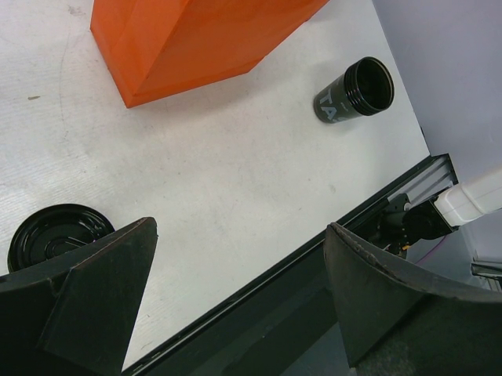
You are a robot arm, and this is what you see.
1. What does the black-lidded cup measure across?
Roughly 71 mm.
2. what is distance of the black-lidded cup to the camera
Roughly 489 mm.
